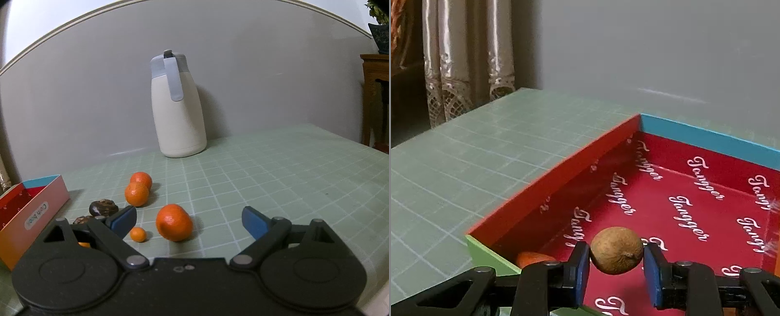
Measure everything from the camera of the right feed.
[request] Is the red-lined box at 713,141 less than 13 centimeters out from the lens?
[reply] No
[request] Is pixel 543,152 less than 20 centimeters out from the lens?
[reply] No
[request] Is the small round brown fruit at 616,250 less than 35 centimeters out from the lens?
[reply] Yes
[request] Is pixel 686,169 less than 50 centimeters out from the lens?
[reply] Yes
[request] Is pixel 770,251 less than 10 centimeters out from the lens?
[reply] No
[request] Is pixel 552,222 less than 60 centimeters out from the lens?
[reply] Yes
